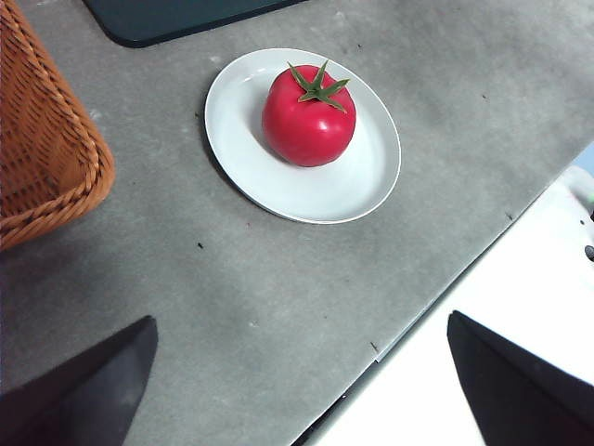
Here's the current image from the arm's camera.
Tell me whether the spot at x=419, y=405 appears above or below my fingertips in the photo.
Below

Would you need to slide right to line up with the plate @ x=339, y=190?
Yes

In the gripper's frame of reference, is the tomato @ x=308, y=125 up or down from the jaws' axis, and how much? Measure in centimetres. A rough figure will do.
Up by 3 centimetres

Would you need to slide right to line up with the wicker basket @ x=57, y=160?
No

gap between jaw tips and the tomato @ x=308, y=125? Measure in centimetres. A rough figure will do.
23 centimetres

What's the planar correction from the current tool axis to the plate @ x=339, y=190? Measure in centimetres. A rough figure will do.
Right by 3 centimetres, down by 4 centimetres

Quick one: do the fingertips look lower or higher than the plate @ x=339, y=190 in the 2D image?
Lower

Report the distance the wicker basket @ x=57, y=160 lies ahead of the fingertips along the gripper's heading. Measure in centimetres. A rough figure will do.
18 centimetres

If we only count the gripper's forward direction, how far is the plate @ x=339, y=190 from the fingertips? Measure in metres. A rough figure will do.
0.27 metres

